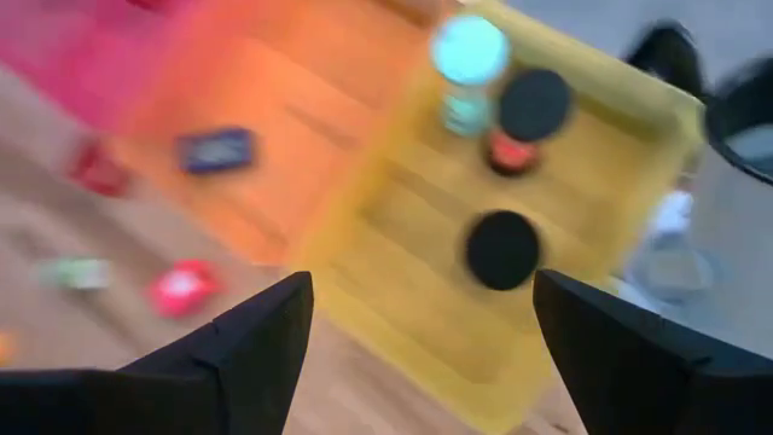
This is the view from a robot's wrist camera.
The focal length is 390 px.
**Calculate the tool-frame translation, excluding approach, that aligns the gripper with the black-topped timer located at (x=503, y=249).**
Right 51 mm, down 39 mm.

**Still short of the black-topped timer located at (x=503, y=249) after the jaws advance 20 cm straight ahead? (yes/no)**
No.

